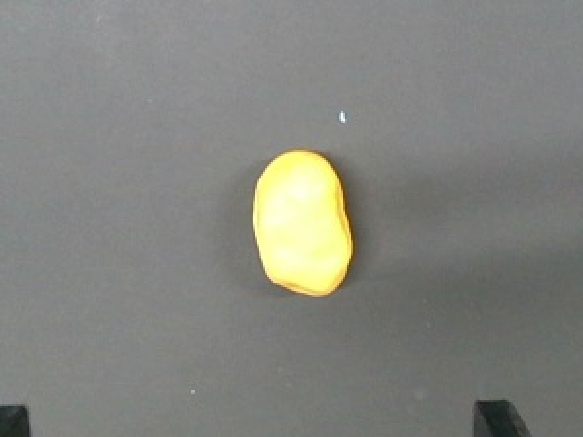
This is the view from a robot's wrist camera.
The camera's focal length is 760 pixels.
Q1. Measure longest side of the potato. Give it in cm.
A1. 8.9 cm

Q2. What's the minimum gripper opening that fits around the potato in cm?
A2. 6.0 cm

Q3. Please report the distance between the lens and the potato. Give it in cm.
A3. 46.0 cm

